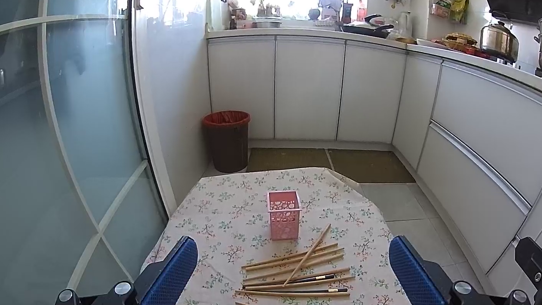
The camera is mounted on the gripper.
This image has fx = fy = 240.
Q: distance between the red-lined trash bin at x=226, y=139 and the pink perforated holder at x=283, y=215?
78.5 cm
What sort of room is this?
A kitchen with white cabinets
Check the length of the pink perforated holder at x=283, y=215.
12.3 cm
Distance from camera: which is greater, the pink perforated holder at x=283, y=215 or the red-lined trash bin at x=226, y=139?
the red-lined trash bin
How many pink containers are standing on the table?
There is one pink container on the table.
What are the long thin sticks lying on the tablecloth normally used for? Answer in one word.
Eating
